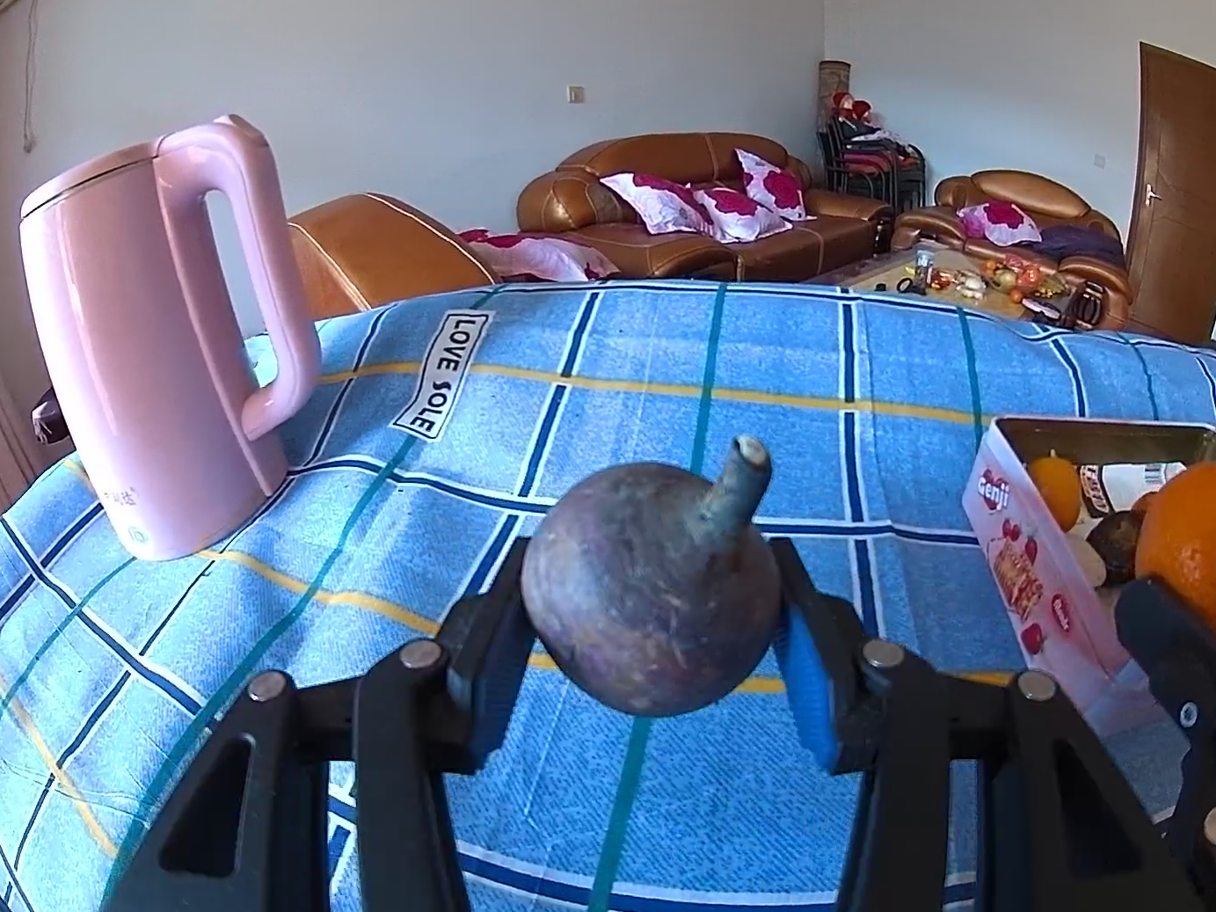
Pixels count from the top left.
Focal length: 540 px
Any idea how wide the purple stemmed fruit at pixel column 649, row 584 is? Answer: Looks like 4.4 centimetres.
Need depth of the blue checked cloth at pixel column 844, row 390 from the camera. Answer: 28.1 centimetres.
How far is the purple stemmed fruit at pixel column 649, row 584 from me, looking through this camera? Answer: Close to 8.1 centimetres.
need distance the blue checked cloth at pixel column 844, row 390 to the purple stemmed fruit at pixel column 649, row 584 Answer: They're about 23.0 centimetres apart.
